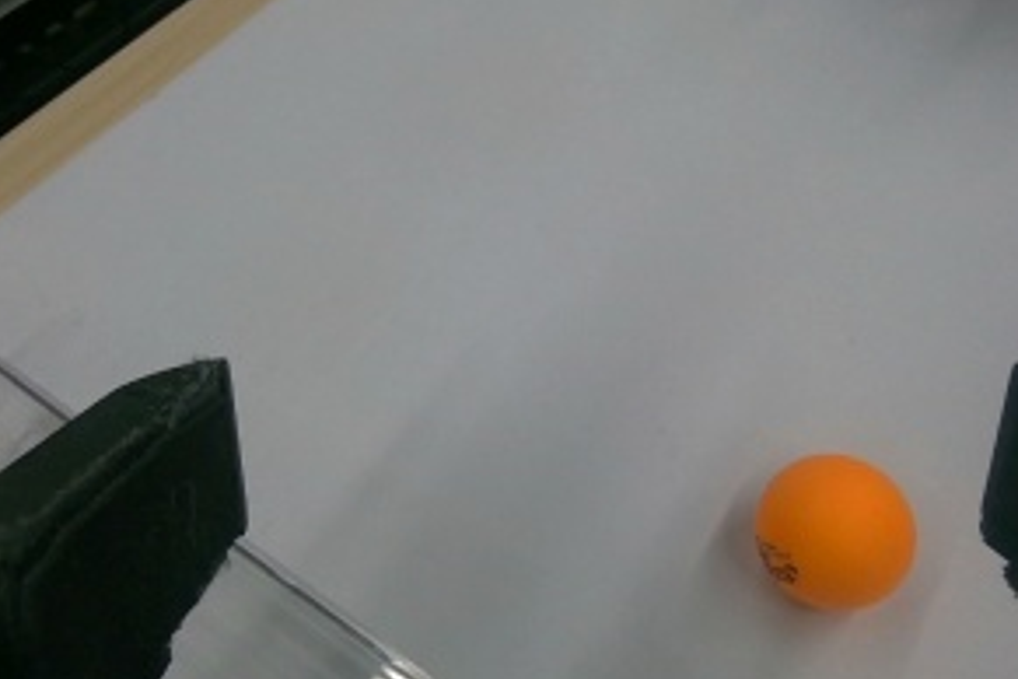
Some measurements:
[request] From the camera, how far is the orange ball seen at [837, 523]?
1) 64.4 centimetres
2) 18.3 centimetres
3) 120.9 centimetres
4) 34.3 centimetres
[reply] 2)
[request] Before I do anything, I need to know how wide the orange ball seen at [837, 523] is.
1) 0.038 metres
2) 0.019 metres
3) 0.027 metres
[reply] 1)
